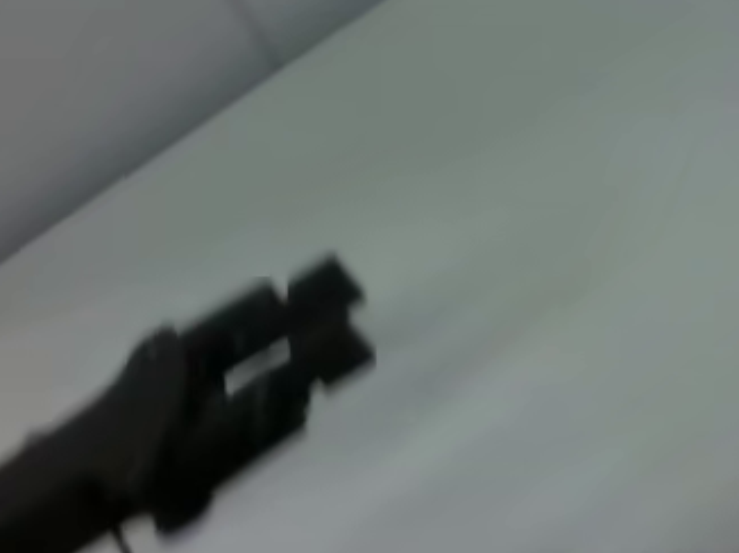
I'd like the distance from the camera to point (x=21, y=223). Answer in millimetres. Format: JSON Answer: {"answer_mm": 833}
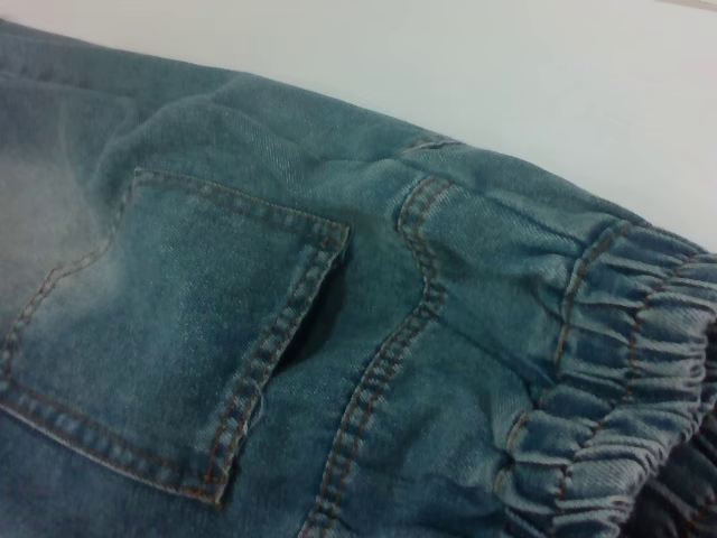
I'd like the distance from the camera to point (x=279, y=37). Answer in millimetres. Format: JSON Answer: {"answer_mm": 367}
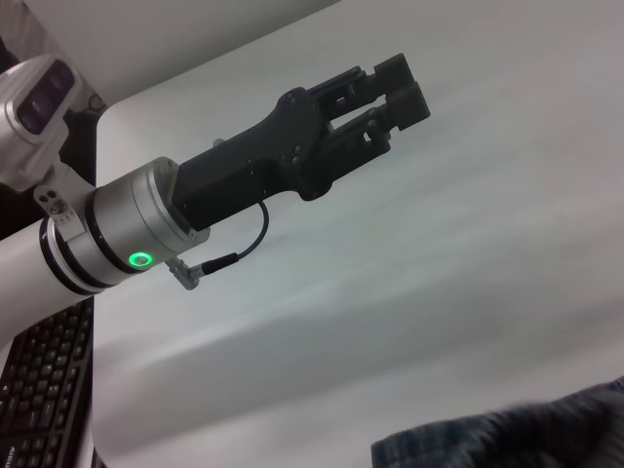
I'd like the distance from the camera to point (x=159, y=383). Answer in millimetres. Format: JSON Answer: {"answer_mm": 424}
